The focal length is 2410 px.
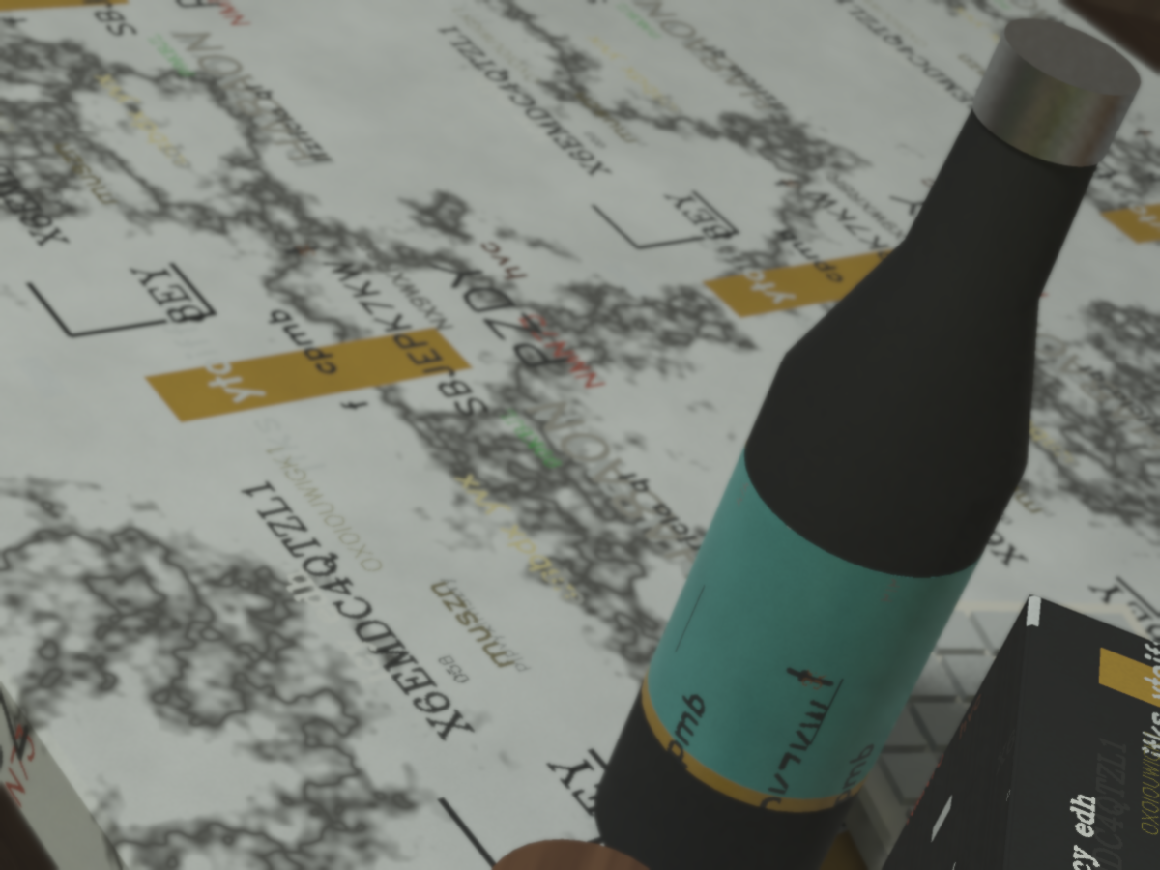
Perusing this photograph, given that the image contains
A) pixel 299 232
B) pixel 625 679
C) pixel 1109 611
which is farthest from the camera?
pixel 299 232

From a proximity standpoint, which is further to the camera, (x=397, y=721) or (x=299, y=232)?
(x=299, y=232)

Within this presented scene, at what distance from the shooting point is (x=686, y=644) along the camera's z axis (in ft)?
1.863

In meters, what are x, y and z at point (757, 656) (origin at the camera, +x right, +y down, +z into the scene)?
(0.041, 0.051, 0.551)

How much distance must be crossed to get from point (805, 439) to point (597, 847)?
10.0 cm

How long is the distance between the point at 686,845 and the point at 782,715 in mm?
49

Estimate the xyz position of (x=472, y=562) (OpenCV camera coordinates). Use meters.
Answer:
(-0.030, 0.036, 0.678)

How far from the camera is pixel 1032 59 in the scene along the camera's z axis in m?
0.482

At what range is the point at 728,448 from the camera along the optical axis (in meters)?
0.764

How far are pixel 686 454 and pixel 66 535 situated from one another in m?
0.207

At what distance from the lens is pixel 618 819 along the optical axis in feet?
1.960

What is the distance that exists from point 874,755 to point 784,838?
0.097 feet

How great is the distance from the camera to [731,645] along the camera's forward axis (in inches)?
21.82

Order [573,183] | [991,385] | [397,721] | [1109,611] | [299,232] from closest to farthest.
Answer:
1. [991,385]
2. [397,721]
3. [1109,611]
4. [299,232]
5. [573,183]

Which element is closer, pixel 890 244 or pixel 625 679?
pixel 625 679

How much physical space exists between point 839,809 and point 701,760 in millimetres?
39

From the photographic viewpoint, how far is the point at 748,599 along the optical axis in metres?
0.547

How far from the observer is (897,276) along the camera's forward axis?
1.689 ft

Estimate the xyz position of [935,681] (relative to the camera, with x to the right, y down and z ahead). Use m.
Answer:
(0.099, 0.069, 0.670)

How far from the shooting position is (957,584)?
0.544 meters

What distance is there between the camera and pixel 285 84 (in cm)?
86.4

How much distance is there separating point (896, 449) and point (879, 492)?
1.0 cm

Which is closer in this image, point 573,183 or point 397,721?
point 397,721
